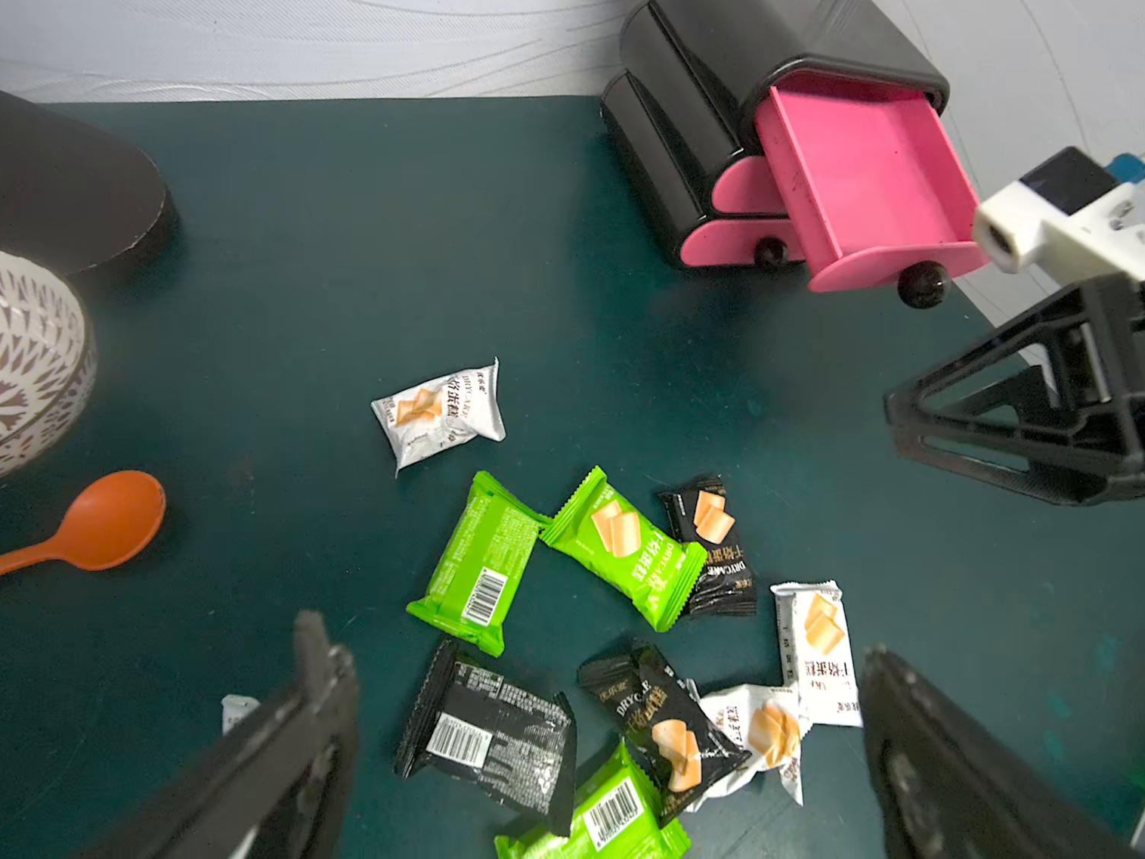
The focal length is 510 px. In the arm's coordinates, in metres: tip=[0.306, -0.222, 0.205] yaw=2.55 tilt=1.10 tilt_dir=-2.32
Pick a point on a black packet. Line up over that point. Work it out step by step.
Black packet: at (500, 737)
Going straight down, the gripper lands at: (494, 729)
Offset right in the picture ≈ 0.003 m
Offset up in the picture ≈ -0.003 m
Picture right, in the arm's axes = (cos(yaw), sin(yaw)) = (cos(2.55), sin(2.55)) = (-0.830, 0.558)
Picture up, in the arm's axes = (-sin(yaw), cos(yaw)) = (-0.558, -0.830)
Move = offset right * picture right + offset up * picture up = 0.003 * (-0.830, 0.558) + (-0.003) * (-0.558, -0.830) = (-0.001, 0.004) m
Target = tip + move = (0.306, -0.222) + (-0.001, 0.004) = (0.305, -0.218) m
Distance to move = sqrt((-0.001)^2 + 0.004^2) = 0.004 m
Lined up already (within 0.02 m)? 0.004 < 0.02, so yes
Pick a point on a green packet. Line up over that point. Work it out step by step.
Green packet: at (465, 602)
Going straight down, the gripper lands at: (494, 729)
Offset right in the picture ≈ -0.021 m
Offset up in the picture ≈ 0.052 m
Picture right, in the arm's axes = (cos(yaw), sin(yaw)) = (cos(2.55), sin(2.55)) = (-0.830, 0.558)
Picture up, in the arm's axes = (-sin(yaw), cos(yaw)) = (-0.558, -0.830)
Move = offset right * picture right + offset up * picture up = -0.021 * (-0.830, 0.558) + 0.052 * (-0.558, -0.830) = (-0.012, -0.055) m
Target = tip + move = (0.306, -0.222) + (-0.012, -0.055) = (0.294, -0.277) m
Distance to move = sqrt((-0.012)^2 + (-0.055)^2) = 0.056 m
Lined up already (within 0.02 m)? 0.056 >= 0.02, so no
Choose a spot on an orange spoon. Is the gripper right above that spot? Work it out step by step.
Orange spoon: at (117, 510)
Going straight down, the gripper lands at: (494, 729)
Offset right in the picture ≈ -0.180 m
Offset up in the picture ≈ 0.076 m
Picture right, in the arm's axes = (cos(yaw), sin(yaw)) = (cos(2.55), sin(2.55)) = (-0.830, 0.558)
Picture up, in the arm's axes = (-sin(yaw), cos(yaw)) = (-0.558, -0.830)
Move = offset right * picture right + offset up * picture up = -0.180 * (-0.830, 0.558) + 0.076 * (-0.558, -0.830) = (0.107, -0.164) m
Target = tip + move = (0.306, -0.222) + (0.107, -0.164) = (0.413, -0.386) m
Distance to move = sqrt(0.107^2 + (-0.164)^2) = 0.196 m
Lined up (within 0.02 m)? 0.196 >= 0.02, so no
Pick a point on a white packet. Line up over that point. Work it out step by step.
White packet: at (460, 397)
Going straight down, the gripper lands at: (494, 729)
Offset right in the picture ≈ -0.041 m
Offset up in the picture ≈ 0.160 m
Picture right, in the arm's axes = (cos(yaw), sin(yaw)) = (cos(2.55), sin(2.55)) = (-0.830, 0.558)
Picture up, in the arm's axes = (-sin(yaw), cos(yaw)) = (-0.558, -0.830)
Move = offset right * picture right + offset up * picture up = -0.041 * (-0.830, 0.558) + 0.160 * (-0.558, -0.830) = (-0.055, -0.156) m
Target = tip + move = (0.306, -0.222) + (-0.055, -0.156) = (0.251, -0.378) m
Distance to move = sqrt((-0.055)^2 + (-0.156)^2) = 0.165 m
Lined up already (within 0.02 m)? 0.165 >= 0.02, so no
